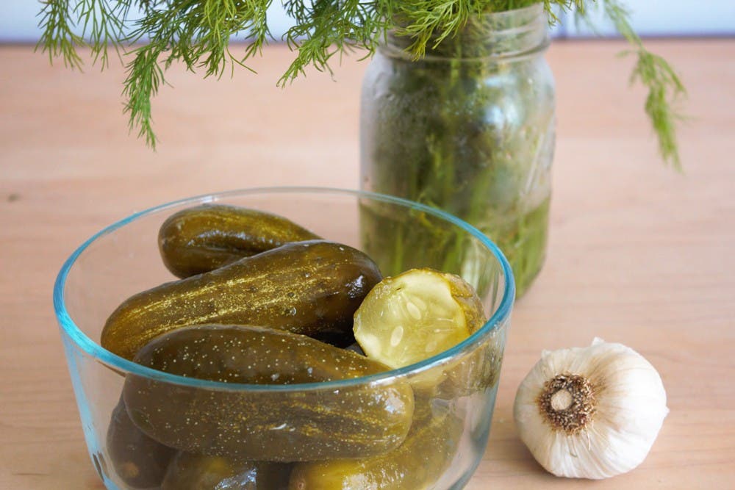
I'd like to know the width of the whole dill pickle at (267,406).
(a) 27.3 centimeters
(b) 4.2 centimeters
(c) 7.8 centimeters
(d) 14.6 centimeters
(b)
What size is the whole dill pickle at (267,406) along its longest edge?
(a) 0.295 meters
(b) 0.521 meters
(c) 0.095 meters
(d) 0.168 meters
(c)
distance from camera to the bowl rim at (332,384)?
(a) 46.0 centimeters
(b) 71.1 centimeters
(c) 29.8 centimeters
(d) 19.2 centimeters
(a)
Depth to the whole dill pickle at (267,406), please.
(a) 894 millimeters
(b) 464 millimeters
(b)
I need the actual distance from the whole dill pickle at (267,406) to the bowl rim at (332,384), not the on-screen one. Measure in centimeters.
2.3 centimeters
